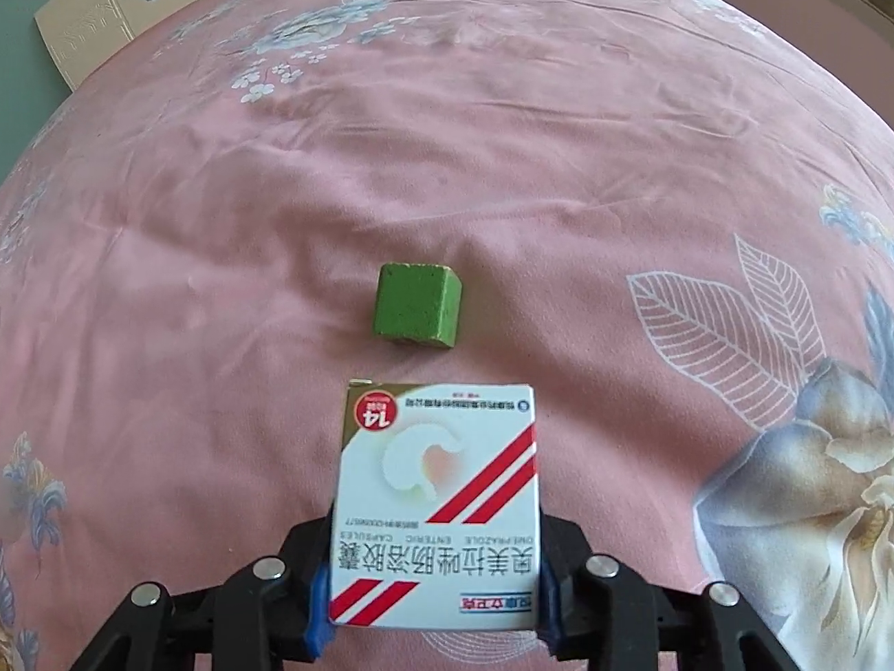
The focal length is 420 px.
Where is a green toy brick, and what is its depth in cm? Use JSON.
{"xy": [417, 296], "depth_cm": 16.4}
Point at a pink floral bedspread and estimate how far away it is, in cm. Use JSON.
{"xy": [738, 296], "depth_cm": 15.7}
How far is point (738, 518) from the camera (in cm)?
12.8
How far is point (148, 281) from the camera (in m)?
0.236
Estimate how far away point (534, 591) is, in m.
0.078
